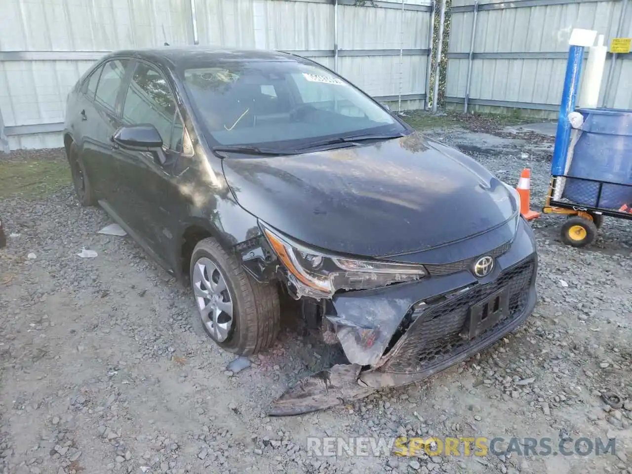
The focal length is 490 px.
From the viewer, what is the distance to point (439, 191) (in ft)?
8.46

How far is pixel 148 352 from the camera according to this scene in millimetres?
2916

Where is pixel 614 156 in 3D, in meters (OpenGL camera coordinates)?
(2.42, 0.65, -3.93)

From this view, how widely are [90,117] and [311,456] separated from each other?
352 centimetres

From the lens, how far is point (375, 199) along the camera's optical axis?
244 cm

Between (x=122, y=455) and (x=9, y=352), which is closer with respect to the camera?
(x=122, y=455)

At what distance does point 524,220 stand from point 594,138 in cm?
168

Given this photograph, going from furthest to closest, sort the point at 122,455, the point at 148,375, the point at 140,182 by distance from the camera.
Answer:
the point at 140,182 > the point at 148,375 > the point at 122,455

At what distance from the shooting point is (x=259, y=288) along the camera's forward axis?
255 centimetres

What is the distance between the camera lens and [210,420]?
2.40m

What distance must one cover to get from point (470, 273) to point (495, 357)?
812mm

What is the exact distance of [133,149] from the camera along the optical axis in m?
3.11

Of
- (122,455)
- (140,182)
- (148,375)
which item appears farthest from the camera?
(140,182)

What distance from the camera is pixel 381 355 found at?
221cm

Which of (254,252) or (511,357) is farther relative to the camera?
(511,357)

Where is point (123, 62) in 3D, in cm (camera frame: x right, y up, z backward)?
(-155, 140, -391)

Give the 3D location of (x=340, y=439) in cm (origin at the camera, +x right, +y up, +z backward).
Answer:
(12, -95, -229)

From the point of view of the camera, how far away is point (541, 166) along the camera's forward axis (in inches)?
284

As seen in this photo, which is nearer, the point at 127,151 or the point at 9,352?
the point at 9,352

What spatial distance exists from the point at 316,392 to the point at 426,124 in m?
9.51

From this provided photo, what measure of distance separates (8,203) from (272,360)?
433 cm

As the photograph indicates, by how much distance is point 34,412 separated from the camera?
243 centimetres

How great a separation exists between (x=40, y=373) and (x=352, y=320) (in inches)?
71.9
